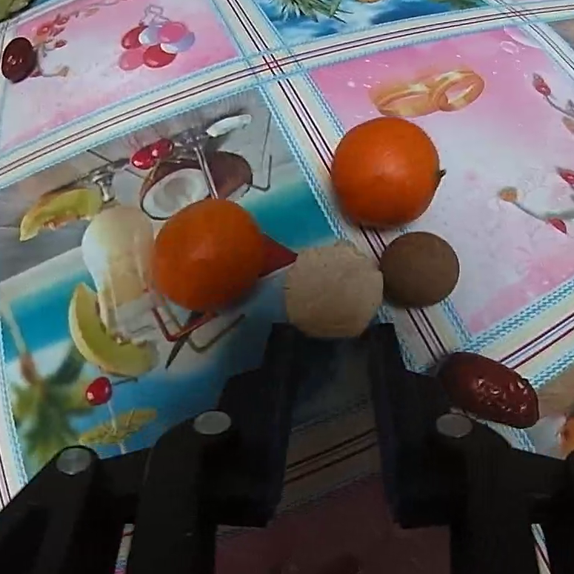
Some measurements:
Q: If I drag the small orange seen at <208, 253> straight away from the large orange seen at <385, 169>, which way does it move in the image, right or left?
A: left
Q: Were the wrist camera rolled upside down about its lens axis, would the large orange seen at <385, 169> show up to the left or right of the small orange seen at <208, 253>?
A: left
